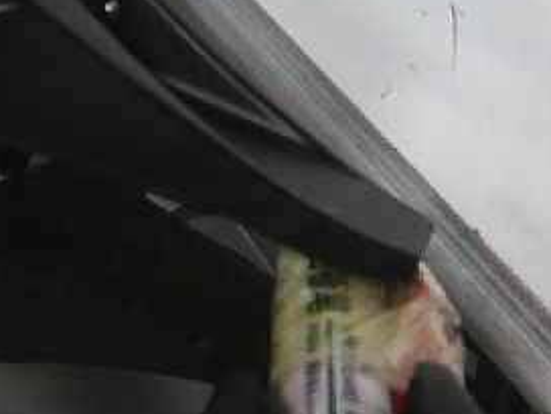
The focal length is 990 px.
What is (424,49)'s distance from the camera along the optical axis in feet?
0.90

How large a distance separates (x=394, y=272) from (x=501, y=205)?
12.8 centimetres

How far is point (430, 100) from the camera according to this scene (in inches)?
10.70

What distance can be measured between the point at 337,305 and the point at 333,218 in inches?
0.54

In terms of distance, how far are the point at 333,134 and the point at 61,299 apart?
15.4 centimetres

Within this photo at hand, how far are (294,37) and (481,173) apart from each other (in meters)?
0.08

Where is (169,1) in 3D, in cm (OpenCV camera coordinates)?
(-1.7, -3.2, 15.7)

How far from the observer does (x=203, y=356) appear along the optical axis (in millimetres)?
153

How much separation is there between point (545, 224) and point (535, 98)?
0.105ft

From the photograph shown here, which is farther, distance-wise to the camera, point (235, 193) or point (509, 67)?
point (509, 67)

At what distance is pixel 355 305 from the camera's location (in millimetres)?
126

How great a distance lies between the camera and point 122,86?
13.2 cm

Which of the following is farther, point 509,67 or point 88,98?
point 509,67

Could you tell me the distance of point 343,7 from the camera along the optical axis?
0.29 metres

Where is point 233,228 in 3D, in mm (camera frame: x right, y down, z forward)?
(-7, 4, 165)

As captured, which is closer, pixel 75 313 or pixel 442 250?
pixel 75 313

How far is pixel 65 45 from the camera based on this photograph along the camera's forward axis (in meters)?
0.13

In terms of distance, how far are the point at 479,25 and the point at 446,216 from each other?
0.05m

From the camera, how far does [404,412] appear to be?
0.10 m

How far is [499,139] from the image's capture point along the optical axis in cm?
25.6

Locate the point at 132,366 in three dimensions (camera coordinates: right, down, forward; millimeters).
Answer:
(-22, 25, 157)
